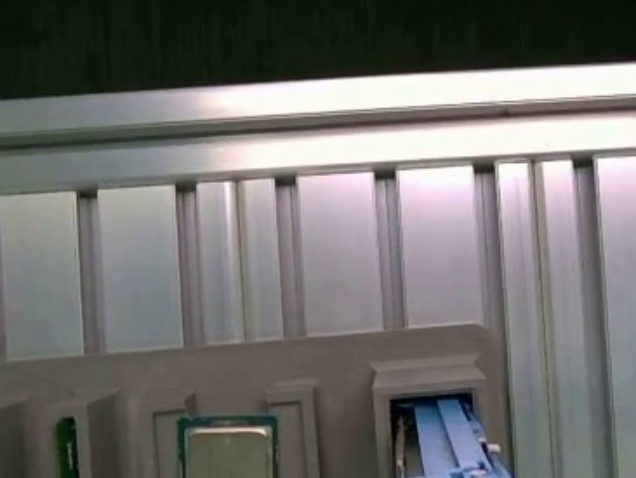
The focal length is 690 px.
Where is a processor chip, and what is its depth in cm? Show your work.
Position in the image: (226, 454)
Edge pixels: (181, 467), (275, 467)
Size in the image = 275 − 181 = 94 px
Physical size ≈ 3.4 cm
Depth = focal length × physical size / size in the image = 690 × 3.4 / 94 = 25.0 cm
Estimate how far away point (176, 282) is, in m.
0.269
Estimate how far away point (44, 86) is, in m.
1.095
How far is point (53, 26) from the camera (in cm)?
109.6
